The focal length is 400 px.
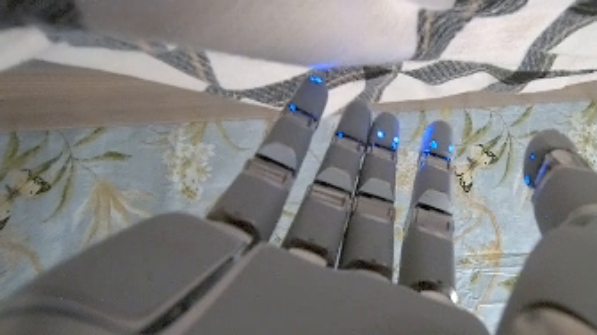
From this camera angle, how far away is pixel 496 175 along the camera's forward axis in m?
0.624

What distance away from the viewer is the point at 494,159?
0.627 m

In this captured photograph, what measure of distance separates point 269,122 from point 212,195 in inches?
5.26

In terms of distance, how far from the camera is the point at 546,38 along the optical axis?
28.4 centimetres

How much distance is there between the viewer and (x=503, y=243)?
0.611 meters

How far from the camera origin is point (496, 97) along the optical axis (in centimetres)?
58.3

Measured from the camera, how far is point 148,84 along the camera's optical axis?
47.6cm

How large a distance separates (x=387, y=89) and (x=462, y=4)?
0.985 feet

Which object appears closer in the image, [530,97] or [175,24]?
[175,24]

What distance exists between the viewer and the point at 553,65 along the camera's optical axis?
0.355 m

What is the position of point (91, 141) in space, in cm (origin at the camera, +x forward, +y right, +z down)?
(67.4, -28.3, -3.3)

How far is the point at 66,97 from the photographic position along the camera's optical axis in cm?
51.6

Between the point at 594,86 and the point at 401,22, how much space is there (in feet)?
1.831

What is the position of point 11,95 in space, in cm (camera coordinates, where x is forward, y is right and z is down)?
(50.3, -28.1, -6.8)

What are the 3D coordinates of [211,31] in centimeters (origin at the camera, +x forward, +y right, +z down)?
(13.7, -2.5, -3.9)

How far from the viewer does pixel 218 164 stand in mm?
658

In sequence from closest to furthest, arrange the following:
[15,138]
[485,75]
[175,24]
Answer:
[175,24] < [485,75] < [15,138]

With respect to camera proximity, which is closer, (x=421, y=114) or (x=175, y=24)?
(x=175, y=24)

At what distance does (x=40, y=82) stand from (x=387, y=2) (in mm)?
418

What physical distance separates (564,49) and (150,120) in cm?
54.4

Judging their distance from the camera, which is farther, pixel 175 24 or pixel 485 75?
pixel 485 75

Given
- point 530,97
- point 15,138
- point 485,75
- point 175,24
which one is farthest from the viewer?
point 15,138

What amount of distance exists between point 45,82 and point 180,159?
0.719ft
